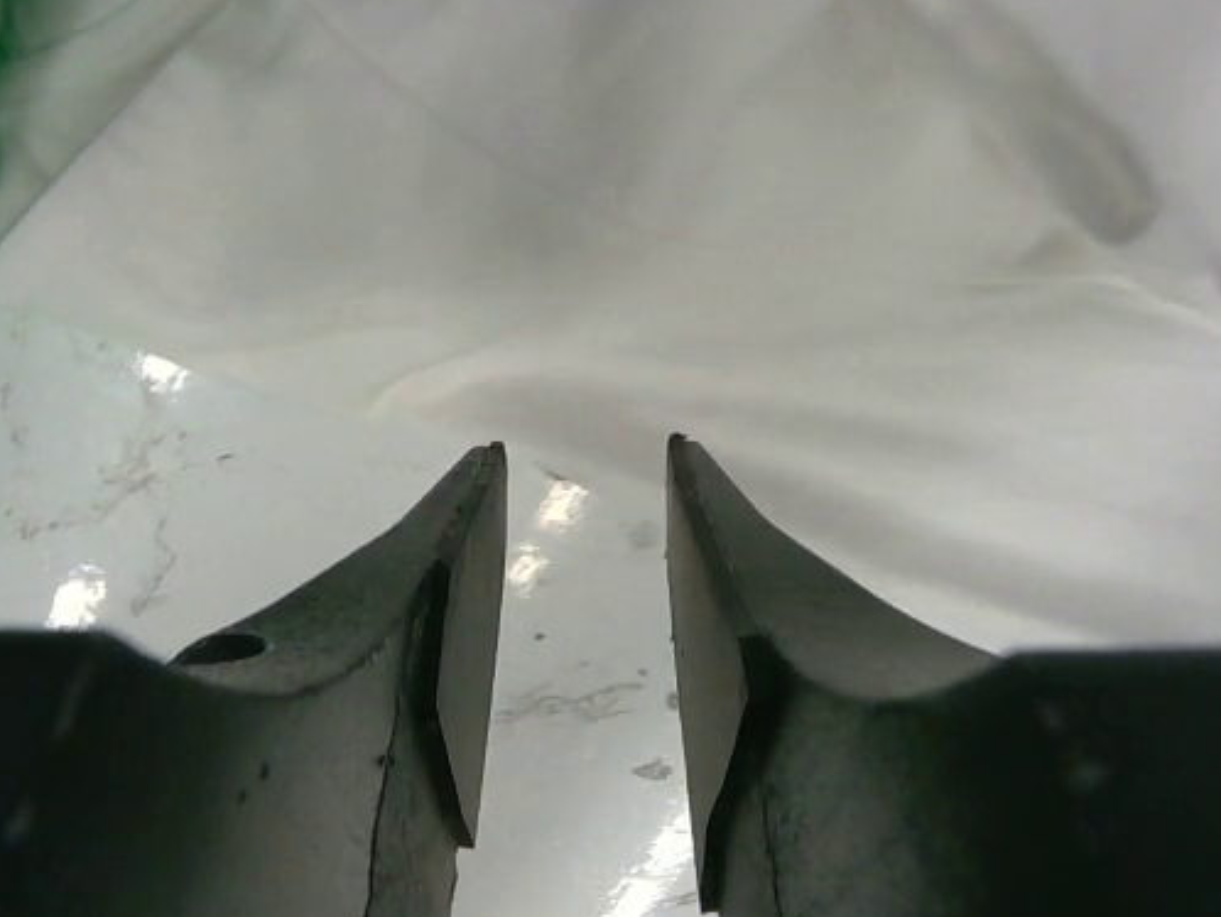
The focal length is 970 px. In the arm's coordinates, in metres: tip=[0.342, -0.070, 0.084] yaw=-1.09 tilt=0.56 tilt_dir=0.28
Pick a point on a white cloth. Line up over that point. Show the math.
White cloth: pixel (582, 153)
Where the gripper would land: (545, 326)
Offset right in the picture ≈ 0.008 m
Offset up in the picture ≈ 0.040 m
Picture right, in the arm's axes = (cos(yaw), sin(yaw)) = (cos(-1.09), sin(-1.09)) = (0.462, -0.887)
Picture up, in the arm's axes = (-sin(yaw), cos(yaw)) = (0.887, 0.462)
Move = offset right · picture right + offset up · picture up = 0.008 · (0.462, -0.887) + 0.040 · (0.887, 0.462) = (0.039, 0.011) m
New position = tip + move = (0.342, -0.070) + (0.039, 0.011) = (0.381, -0.059) m
Length of the move = √(0.039² + 0.011²) = 0.041 m
Lined up already (within 0.02 m)? 0.041 ≥ 0.02, so no
